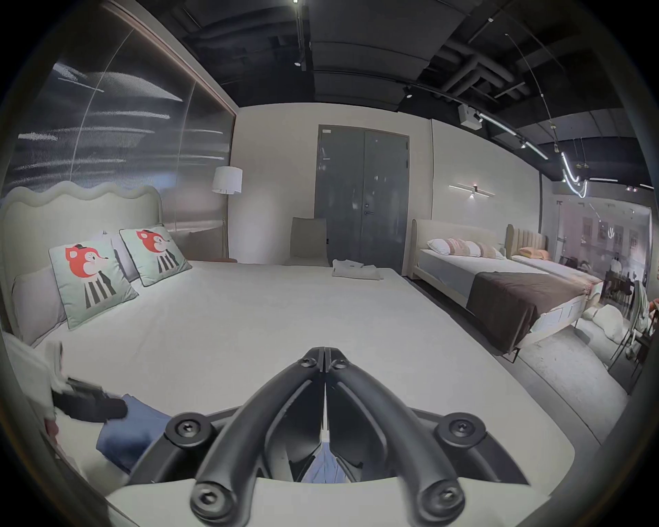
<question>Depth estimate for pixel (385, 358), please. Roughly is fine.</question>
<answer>0.5 m</answer>
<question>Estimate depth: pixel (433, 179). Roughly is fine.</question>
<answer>2.7 m</answer>
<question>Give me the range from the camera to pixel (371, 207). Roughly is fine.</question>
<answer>2.8 m</answer>
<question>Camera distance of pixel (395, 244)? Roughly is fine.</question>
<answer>3.0 m</answer>
